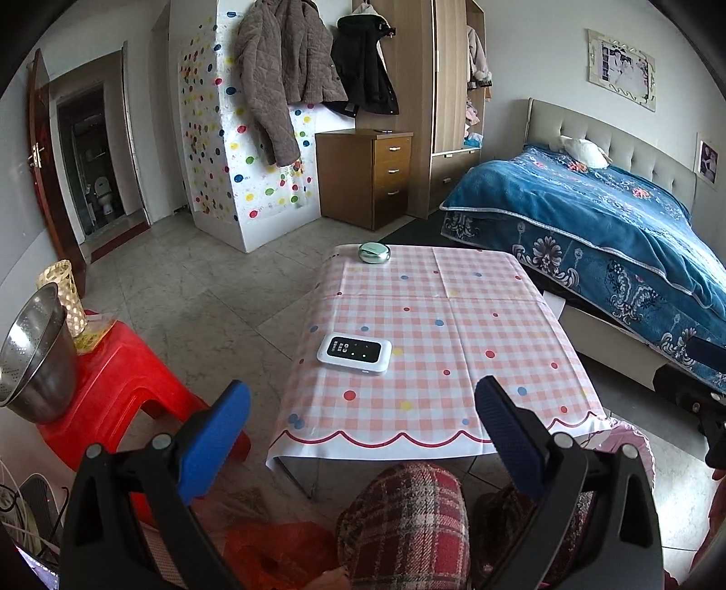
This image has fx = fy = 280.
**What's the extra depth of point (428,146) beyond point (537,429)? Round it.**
56 in

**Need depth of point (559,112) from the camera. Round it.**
60 in

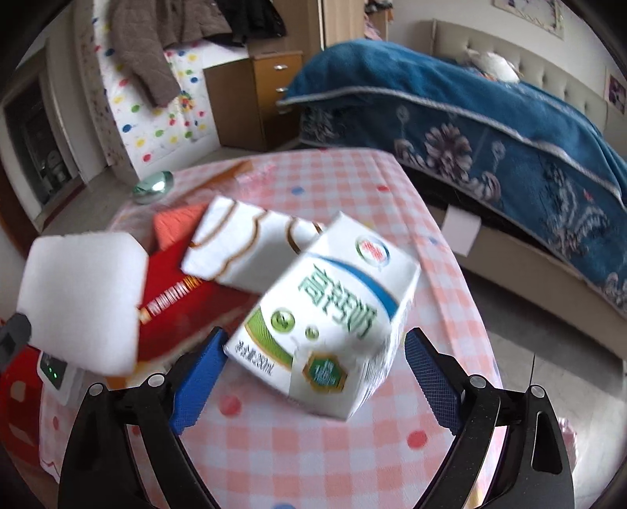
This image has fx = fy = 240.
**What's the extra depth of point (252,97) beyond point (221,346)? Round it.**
36 in

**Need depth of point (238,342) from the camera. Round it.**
4 in

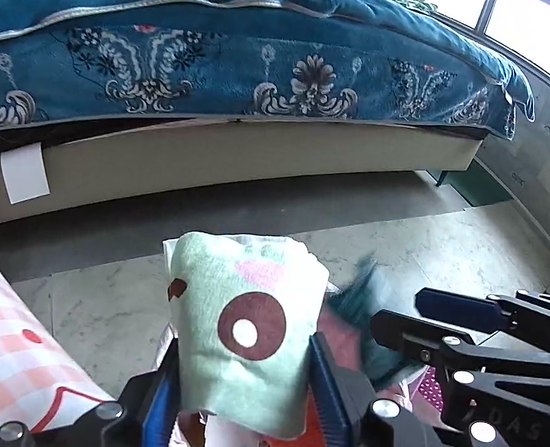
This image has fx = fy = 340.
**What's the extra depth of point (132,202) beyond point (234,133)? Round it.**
7 in

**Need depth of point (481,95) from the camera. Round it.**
31 in

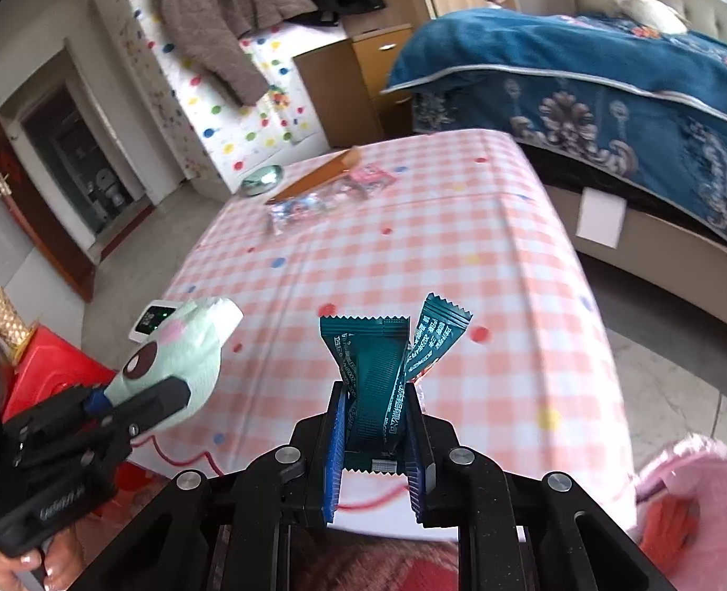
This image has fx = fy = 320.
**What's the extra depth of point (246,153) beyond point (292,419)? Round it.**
47 in

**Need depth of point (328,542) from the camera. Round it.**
5 in

